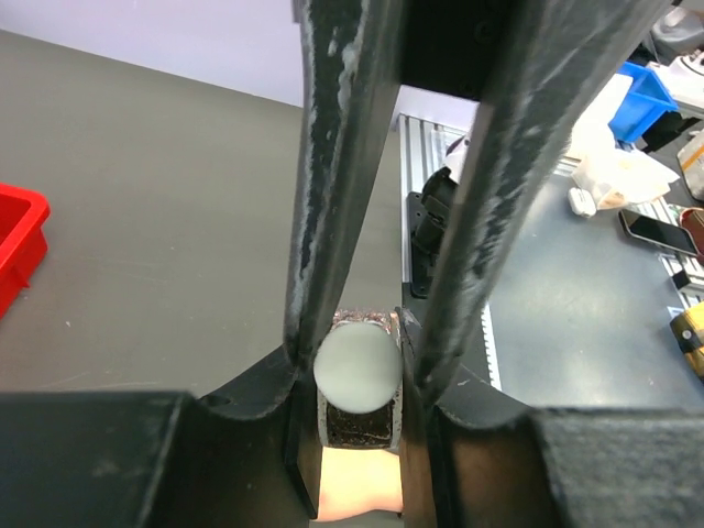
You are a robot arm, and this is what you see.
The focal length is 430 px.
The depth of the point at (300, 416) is 3.6 inches.
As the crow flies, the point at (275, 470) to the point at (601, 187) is 34.0 inches.
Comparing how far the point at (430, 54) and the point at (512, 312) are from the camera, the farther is the point at (512, 312).
